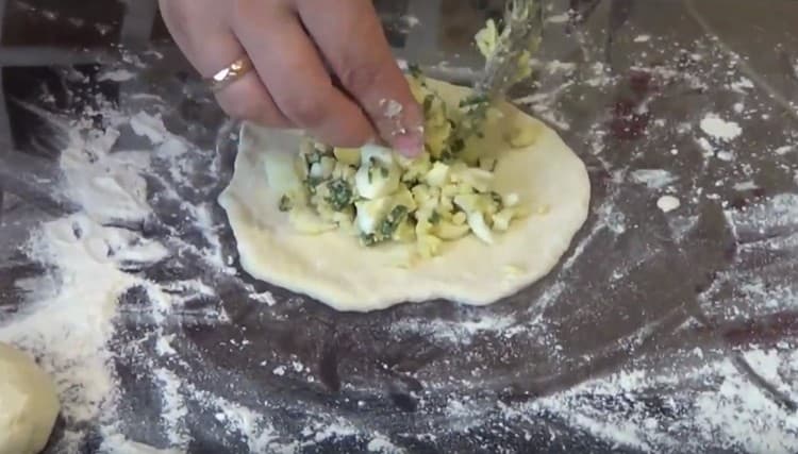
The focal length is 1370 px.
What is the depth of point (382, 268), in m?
0.549
